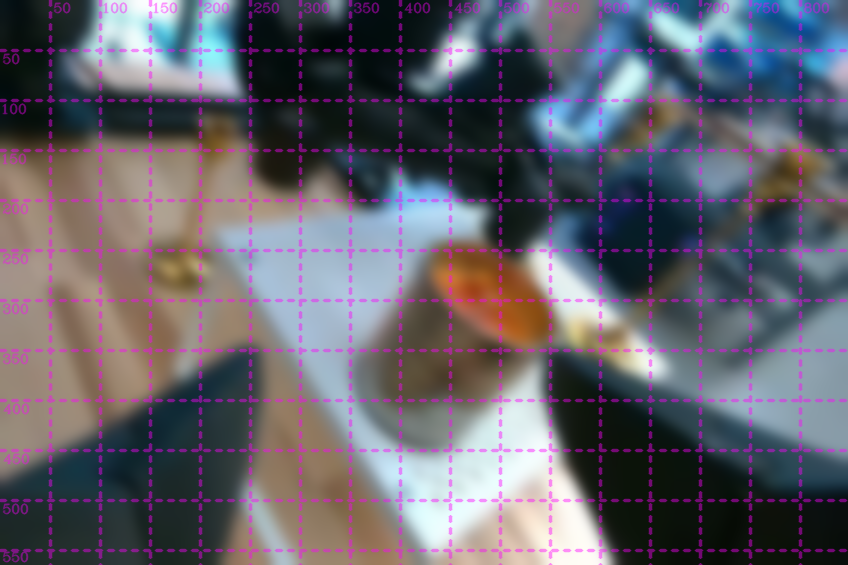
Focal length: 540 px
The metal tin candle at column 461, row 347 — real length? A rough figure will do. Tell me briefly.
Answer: In real life, the metal tin candle at column 461, row 347 is about 117 millimetres long.
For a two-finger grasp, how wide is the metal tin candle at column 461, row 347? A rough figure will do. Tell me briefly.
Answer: The metal tin candle at column 461, row 347 is approximately 70 millimetres in width.
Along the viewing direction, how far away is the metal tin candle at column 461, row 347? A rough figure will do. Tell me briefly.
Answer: The metal tin candle at column 461, row 347 sits 245 millimetres from the camera.
